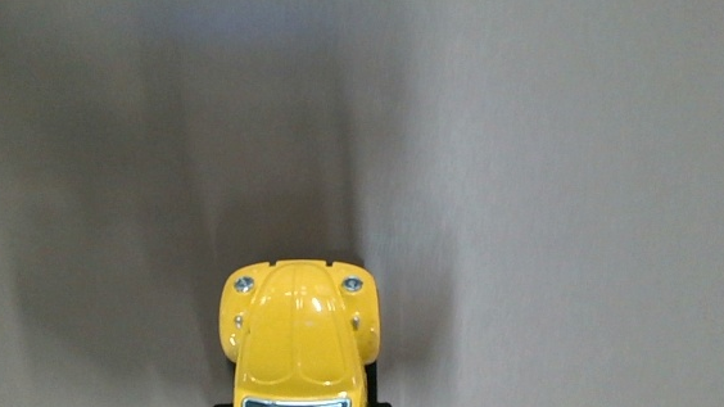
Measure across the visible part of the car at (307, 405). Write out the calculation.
Physical span ≈ 3.4 cm
Edges: (234, 405), (366, 405)
Span in pixels = 366 - 234 = 132 px
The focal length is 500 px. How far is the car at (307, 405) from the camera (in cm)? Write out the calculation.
Depth = focal length * physical span / span in pixels = 500 * 3.4 / 132 = 12.9 cm
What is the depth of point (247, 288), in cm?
14.4
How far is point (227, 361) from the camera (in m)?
0.162
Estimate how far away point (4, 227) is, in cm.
14.9
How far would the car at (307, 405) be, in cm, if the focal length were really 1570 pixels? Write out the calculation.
Depth = focal length * physical span / span in pixels = 1570 * 3.4 / 132 = 40.4 cm
